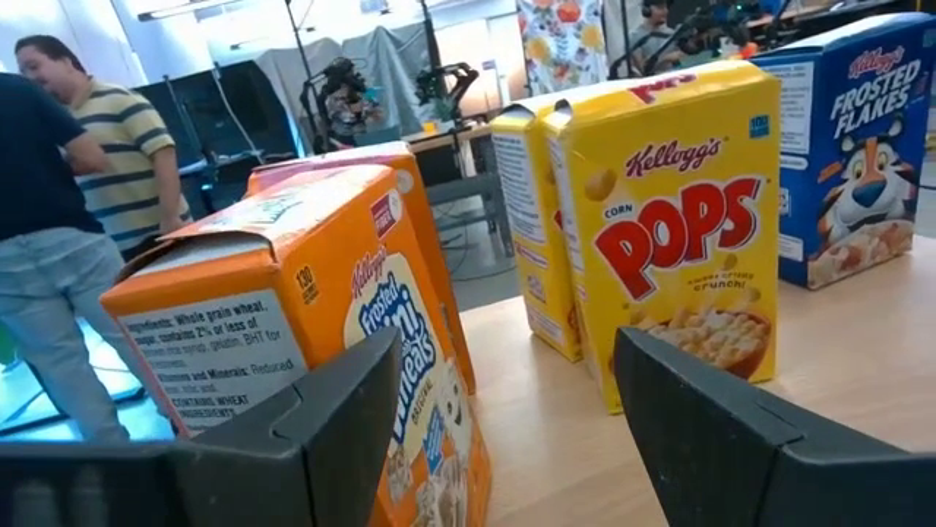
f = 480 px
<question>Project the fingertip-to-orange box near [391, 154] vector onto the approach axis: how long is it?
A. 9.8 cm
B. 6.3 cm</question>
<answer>A</answer>
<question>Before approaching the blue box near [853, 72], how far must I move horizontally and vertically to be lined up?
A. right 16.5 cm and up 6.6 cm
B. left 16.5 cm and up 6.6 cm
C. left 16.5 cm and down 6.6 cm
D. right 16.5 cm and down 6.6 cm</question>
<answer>A</answer>
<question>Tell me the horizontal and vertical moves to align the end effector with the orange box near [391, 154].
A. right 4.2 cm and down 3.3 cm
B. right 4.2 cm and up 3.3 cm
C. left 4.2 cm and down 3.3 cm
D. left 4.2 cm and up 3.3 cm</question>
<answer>D</answer>
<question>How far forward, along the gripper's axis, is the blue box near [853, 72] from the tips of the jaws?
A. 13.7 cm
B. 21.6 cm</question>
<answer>A</answer>
